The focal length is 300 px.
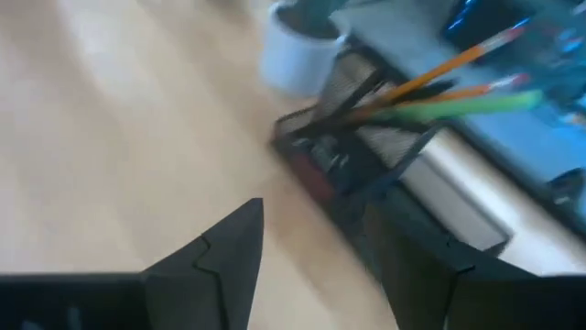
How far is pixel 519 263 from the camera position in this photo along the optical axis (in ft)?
0.969

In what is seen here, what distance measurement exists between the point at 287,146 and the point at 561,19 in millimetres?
2697

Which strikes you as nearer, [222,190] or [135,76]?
[222,190]

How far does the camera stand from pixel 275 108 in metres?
0.350

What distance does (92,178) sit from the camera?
0.247 m

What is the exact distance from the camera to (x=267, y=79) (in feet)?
1.192

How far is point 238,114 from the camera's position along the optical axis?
1.086 feet

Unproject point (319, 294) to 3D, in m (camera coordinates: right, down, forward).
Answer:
(0.021, 0.103, 0.233)

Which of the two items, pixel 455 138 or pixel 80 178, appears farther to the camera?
pixel 455 138

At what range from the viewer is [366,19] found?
8.315ft

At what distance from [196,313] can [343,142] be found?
0.837ft

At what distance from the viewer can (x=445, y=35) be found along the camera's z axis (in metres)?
2.637

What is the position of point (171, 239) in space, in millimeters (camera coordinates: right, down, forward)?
(-95, 59, 232)

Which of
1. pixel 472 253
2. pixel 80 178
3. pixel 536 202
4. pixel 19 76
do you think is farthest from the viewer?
pixel 536 202

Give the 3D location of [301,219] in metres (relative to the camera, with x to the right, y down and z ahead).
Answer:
(0.009, 0.050, 0.270)

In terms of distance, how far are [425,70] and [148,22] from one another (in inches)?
89.48

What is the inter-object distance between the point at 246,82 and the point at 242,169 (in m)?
0.131

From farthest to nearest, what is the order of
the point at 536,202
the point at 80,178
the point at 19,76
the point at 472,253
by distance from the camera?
the point at 536,202 > the point at 19,76 > the point at 80,178 > the point at 472,253

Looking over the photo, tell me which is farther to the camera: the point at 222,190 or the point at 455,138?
the point at 455,138

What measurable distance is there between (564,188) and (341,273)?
311mm

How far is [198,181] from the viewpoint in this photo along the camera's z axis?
26.8cm

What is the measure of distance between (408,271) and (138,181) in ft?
0.797

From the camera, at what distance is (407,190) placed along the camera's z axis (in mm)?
299
